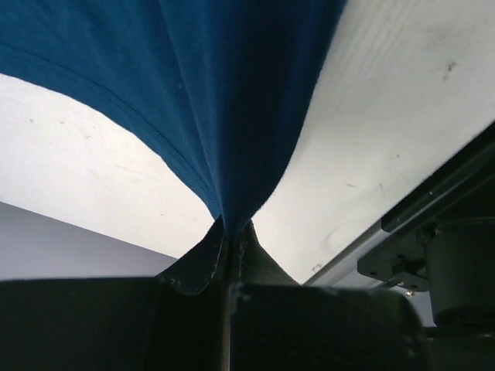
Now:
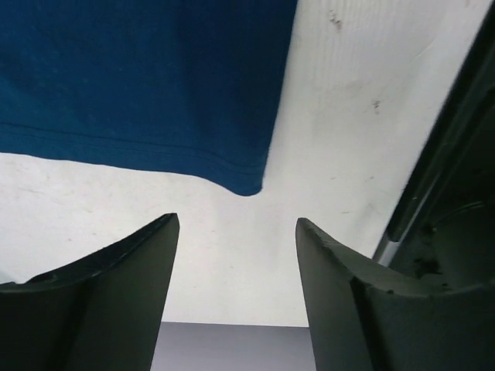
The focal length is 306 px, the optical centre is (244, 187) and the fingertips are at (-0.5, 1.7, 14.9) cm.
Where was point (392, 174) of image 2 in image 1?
[421, 159]
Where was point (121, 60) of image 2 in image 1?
out of view
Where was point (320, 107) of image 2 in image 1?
[381, 49]
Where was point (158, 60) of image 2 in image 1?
out of view
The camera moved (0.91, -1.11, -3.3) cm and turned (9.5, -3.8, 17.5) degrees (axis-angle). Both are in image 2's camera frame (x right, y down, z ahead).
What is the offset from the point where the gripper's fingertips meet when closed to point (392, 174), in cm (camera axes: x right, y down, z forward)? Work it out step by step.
Same point in image 1: (421, 159)
Lens distortion: small
Without the rotation = (421, 159) rotated by (-9.5, 3.8, -17.5) degrees = (436, 153)
Parallax in x = 436 − 392 = 44 px
Pixels from centre = 436 − 244 = 192 px
Depth = (focal length × move right − pixels from centre × move ahead) / parallax = (306 × 0.91 − 192 × (-3.3)) / 44 = (278.46 − (-633.6)) / 44 = 912.06 / 44 = 20.7 cm
Right of the camera = (x − centre x) × depth / focal length = (392 − 244) × 20.7 / 306 = 10.0 cm
Down from the camera = (y − centre y) × depth / focal length = (174 − 187) × 20.7 / 306 = -0.9 cm
Offset = (right, down, depth) − fingertips = (10.0, -0.9, 20.7) − (-0.5, 1.7, 14.9) = (10.5, -2.6, 5.8) cm
Is that point where the fingertips would close? no
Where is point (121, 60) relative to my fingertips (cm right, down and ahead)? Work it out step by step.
Same point in image 1: out of view, so can't triangulate
Estimated depth ≈ 15.7 cm
Right of the camera = (x − centre x) × depth / focal length = (121 − 244) × 15.7 / 306 = -6.3 cm
Down from the camera = (y − centre y) × depth / focal length = (60 − 187) × 15.7 / 306 = -6.5 cm
Offset = (right, down, depth) − fingertips = (-6.3, -6.5, 15.7) − (-0.5, 1.7, 14.9) = (-5.8, -8.2, 0.8) cm
Is that point where the fingertips would close? no
